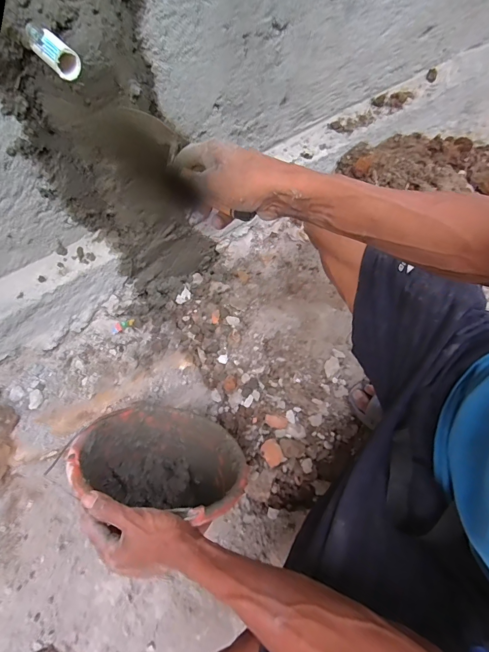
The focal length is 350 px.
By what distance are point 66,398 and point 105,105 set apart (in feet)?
1.647

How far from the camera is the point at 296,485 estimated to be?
0.682 meters

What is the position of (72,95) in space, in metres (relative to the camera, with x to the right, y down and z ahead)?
(-0.201, -0.269, 0.410)

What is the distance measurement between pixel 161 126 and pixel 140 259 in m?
0.305

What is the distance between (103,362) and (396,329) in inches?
21.18

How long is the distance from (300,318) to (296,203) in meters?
0.493

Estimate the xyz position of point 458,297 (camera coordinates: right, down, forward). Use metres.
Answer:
(0.295, -0.039, 0.484)

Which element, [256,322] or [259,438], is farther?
[256,322]

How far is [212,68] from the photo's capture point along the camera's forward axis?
52.2 cm

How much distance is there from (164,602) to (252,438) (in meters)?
0.300

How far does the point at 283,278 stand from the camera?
0.804 m

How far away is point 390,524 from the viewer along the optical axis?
0.395 m

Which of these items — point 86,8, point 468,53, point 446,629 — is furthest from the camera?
point 468,53

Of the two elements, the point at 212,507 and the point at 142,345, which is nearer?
the point at 212,507

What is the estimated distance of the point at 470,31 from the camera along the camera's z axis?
2.671 ft

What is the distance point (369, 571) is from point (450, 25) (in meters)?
1.039

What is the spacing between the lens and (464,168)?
92.0 cm

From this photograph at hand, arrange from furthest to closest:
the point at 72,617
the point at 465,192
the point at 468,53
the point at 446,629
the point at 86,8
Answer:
the point at 468,53, the point at 465,192, the point at 72,617, the point at 86,8, the point at 446,629

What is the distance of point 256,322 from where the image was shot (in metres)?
0.781

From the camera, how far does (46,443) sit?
62.5cm

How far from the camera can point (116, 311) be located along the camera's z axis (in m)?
0.715

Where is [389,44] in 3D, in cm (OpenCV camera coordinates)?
(28.9, -56.0, 69.7)
